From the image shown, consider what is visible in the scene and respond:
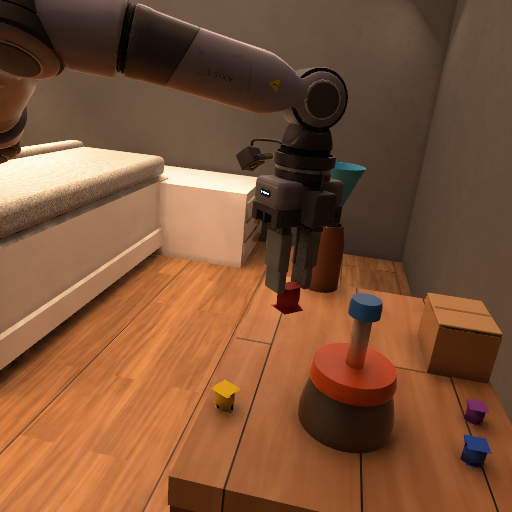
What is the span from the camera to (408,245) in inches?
134.59

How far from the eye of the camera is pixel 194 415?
1728mm

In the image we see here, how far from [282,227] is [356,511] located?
298mm

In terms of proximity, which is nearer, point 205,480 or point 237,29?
point 205,480

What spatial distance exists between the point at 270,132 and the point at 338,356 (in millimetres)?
3097

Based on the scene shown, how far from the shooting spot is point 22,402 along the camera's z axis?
1.71 m

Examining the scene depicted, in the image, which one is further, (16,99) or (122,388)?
(122,388)

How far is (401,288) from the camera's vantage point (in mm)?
3104

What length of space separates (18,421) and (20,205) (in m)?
0.80

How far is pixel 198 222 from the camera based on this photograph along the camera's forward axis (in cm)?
313.5

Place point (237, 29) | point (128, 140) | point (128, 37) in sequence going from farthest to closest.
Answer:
point (128, 140), point (237, 29), point (128, 37)

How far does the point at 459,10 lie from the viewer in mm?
2885

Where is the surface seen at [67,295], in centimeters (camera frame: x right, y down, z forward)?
(-87.1, 18.3, 212.9)

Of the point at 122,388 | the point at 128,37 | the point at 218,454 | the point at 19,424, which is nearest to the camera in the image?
the point at 128,37

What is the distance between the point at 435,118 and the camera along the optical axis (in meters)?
3.13

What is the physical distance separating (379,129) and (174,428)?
100.96 inches

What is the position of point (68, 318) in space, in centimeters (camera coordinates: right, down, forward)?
(-94.3, 31.4, 231.8)

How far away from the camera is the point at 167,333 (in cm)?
226.9

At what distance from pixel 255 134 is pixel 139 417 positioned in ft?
7.91

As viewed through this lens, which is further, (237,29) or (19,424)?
(237,29)

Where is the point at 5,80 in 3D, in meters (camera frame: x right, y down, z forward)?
(-0.250, -0.175, 0.460)

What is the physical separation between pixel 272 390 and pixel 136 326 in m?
1.79

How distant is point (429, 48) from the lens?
10.197 feet
